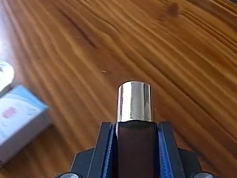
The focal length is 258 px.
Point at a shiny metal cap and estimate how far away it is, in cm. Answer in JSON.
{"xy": [135, 101], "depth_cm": 12.4}
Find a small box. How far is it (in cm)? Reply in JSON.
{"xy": [9, 125], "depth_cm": 20.5}
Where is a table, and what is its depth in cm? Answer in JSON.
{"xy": [95, 19], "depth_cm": 39.5}
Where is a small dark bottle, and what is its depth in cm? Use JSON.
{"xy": [135, 163], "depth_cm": 10.4}
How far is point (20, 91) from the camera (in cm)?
23.7
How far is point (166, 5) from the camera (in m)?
0.44
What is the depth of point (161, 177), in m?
0.09
